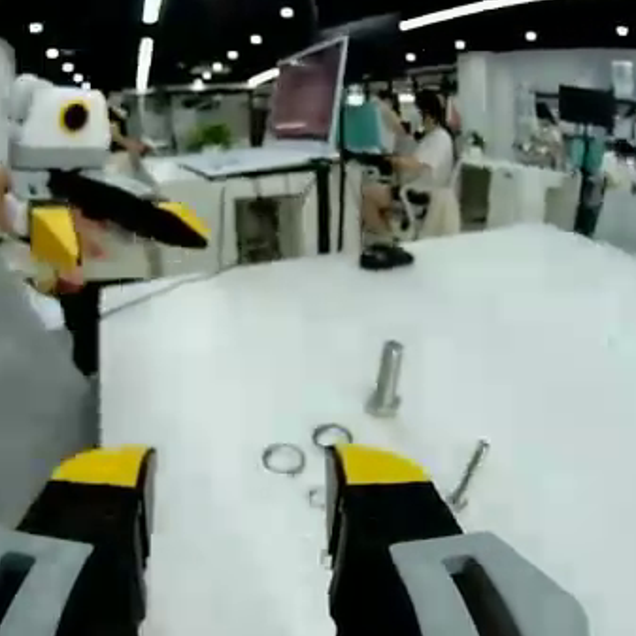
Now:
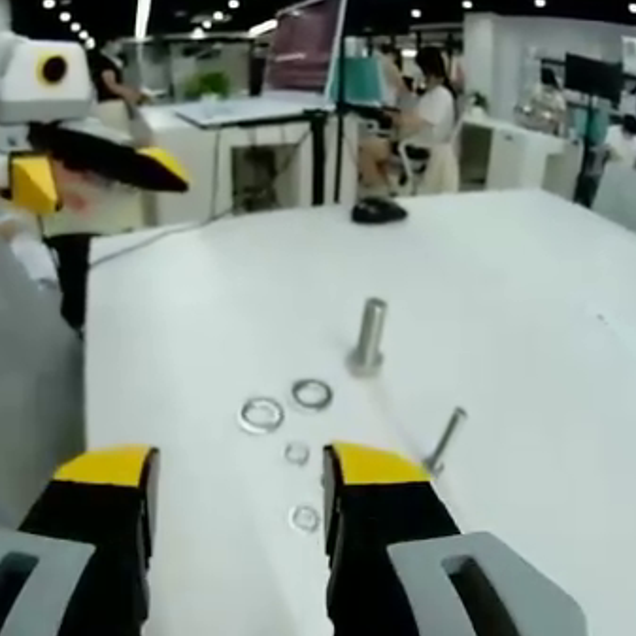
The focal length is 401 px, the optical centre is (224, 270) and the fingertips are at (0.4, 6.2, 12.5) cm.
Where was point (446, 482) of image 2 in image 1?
[468, 514]
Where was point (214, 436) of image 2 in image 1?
[235, 480]
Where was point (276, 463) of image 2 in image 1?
[298, 505]
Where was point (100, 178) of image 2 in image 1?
[118, 228]
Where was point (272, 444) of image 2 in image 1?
[294, 487]
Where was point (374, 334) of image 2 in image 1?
[392, 377]
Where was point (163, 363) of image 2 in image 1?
[177, 410]
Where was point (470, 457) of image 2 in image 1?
[494, 489]
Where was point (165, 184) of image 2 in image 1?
[179, 235]
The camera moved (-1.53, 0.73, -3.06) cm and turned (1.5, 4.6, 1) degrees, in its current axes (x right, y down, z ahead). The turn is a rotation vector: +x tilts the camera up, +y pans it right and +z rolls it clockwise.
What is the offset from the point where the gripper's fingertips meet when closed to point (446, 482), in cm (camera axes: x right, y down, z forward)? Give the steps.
In image 1: (468, 514)
Lens distortion: too large to triangulate
Depth: about 21.1 cm
Right of the camera: about 14.9 cm
Down from the camera: about 14.1 cm
Offset = (right, down, depth) - fingertips = (14.9, 14.1, 21.1) - (0.4, 6.2, 12.5) = (14.5, 7.9, 8.6) cm
If I closed now, would that point be between the fingertips? no
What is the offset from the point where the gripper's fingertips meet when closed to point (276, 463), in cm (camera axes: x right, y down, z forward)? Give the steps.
In image 1: (298, 505)
Lens distortion: too large to triangulate
Depth: about 24.4 cm
Right of the camera: about 3.5 cm
Down from the camera: about 12.8 cm
Offset = (right, down, depth) - fingertips = (3.5, 12.8, 24.4) - (0.4, 6.2, 12.5) = (3.1, 6.6, 11.9) cm
If I closed now, would that point be between the fingertips? no
